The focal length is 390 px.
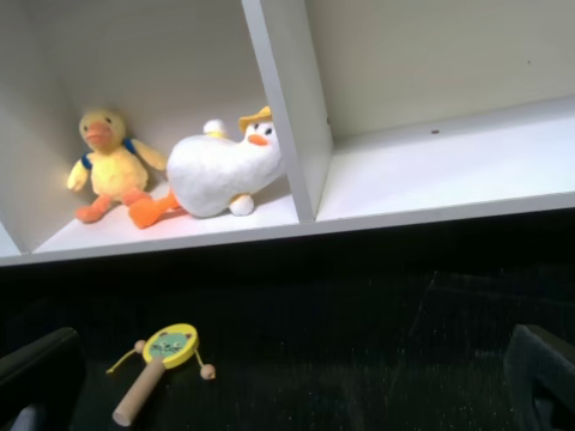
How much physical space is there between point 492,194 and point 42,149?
0.458 metres

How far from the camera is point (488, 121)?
421 millimetres

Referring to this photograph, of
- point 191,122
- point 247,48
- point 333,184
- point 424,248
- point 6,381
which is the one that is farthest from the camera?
point 191,122

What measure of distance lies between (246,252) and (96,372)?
20.3 cm

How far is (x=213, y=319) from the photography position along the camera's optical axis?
0.381 m

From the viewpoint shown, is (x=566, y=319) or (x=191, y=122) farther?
(x=191, y=122)

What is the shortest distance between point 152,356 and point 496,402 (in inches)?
10.40

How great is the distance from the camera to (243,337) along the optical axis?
349 mm

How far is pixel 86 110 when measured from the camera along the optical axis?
48.4cm

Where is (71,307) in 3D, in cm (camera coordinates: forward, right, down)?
(46.9, -26.6, 11.3)

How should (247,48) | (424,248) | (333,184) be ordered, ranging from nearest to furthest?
1. (333,184)
2. (424,248)
3. (247,48)

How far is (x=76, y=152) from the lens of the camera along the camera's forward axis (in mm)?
482

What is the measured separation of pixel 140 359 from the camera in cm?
35.3

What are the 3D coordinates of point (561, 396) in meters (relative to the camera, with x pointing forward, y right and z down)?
(0.075, 0.051, 0.034)

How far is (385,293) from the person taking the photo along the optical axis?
1.163 ft

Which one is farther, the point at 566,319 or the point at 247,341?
the point at 247,341

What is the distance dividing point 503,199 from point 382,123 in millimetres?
214

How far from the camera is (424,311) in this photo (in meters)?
0.325

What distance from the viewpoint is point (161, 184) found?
488 millimetres

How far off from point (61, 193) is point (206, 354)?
272mm

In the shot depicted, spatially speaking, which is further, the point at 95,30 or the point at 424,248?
the point at 95,30

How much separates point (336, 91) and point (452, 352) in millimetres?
303

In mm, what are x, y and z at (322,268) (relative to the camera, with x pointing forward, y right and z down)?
(411, 36, 56)
